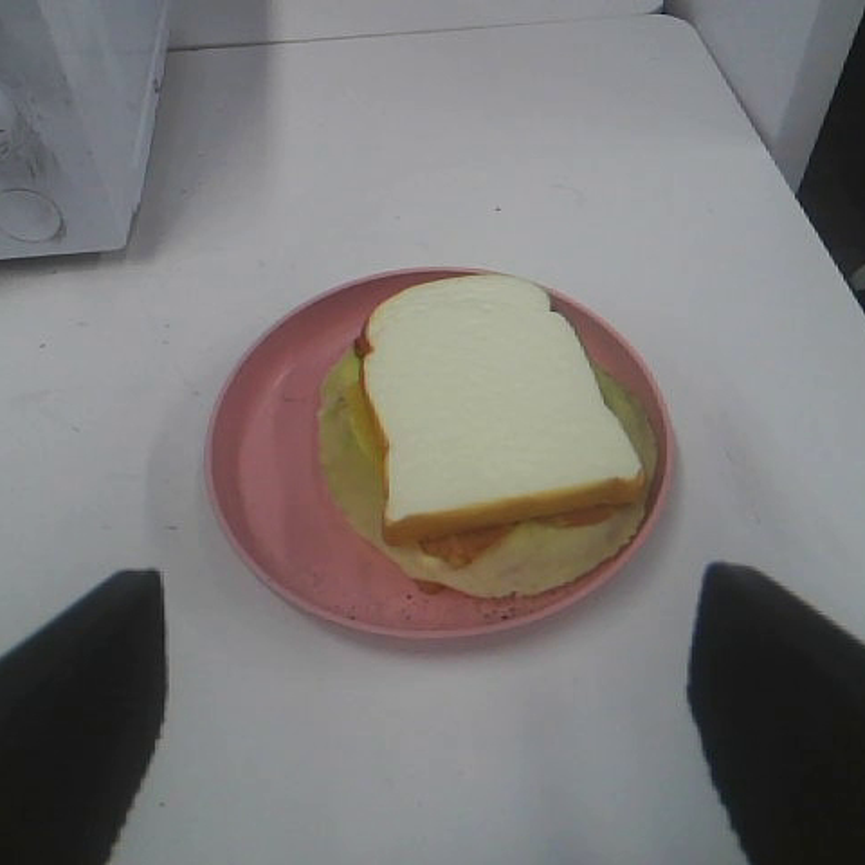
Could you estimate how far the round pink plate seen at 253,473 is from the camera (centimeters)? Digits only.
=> 42.2
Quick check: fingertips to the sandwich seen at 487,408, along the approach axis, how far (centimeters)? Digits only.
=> 25.9
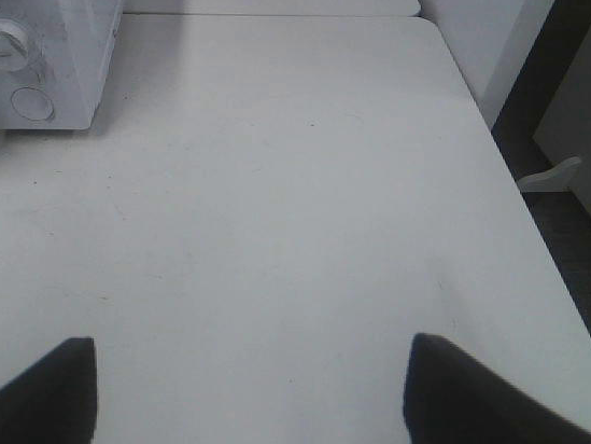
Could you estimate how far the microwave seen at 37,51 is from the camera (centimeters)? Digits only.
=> 44.3
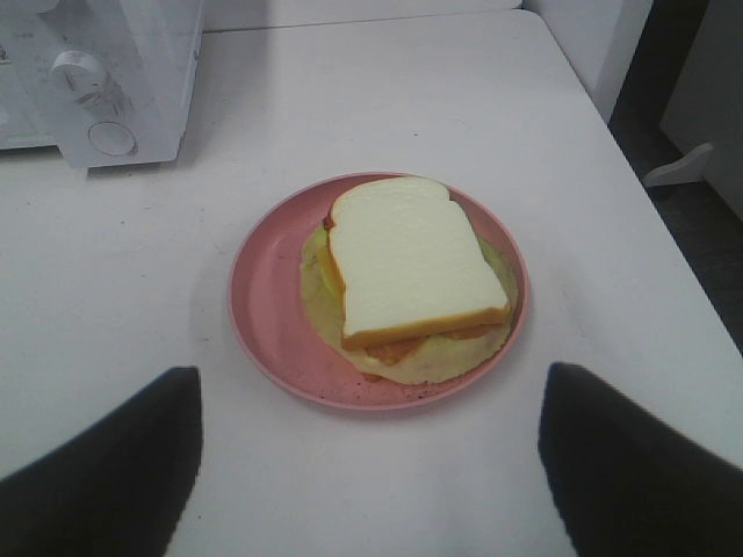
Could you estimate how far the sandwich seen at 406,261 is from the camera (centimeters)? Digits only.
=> 38.9
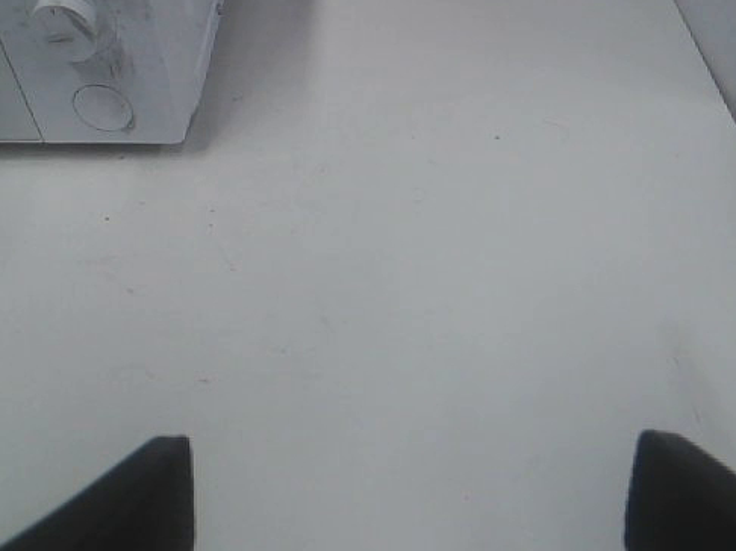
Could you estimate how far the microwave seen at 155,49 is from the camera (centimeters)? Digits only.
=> 45.4
